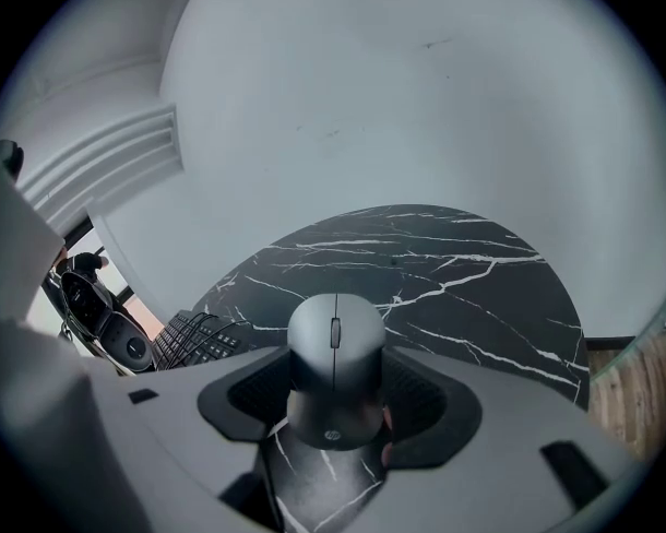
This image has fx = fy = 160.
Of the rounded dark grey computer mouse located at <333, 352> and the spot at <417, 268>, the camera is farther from the spot at <417, 268>.
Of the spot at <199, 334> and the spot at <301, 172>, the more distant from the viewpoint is the spot at <301, 172>.
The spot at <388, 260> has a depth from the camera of 0.28 meters.
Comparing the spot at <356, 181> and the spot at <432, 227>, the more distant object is the spot at <356, 181>.
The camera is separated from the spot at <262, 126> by 0.55 meters.
